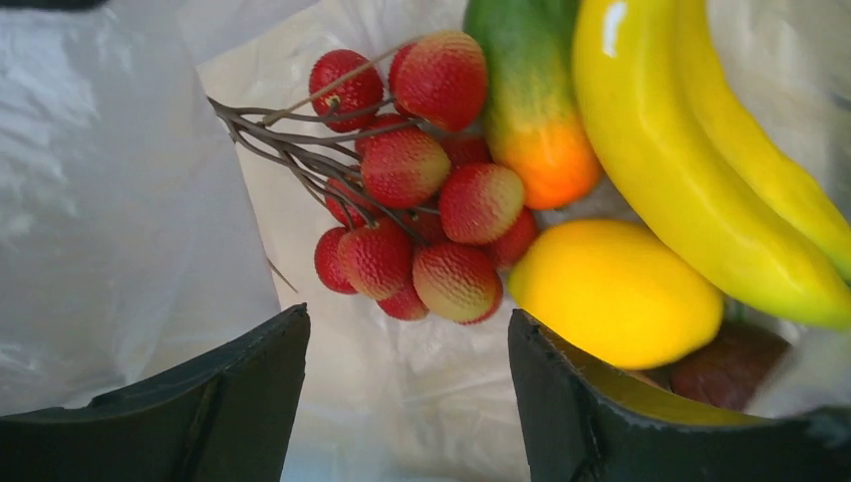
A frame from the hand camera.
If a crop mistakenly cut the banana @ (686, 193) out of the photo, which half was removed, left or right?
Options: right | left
right
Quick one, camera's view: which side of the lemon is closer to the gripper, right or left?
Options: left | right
left
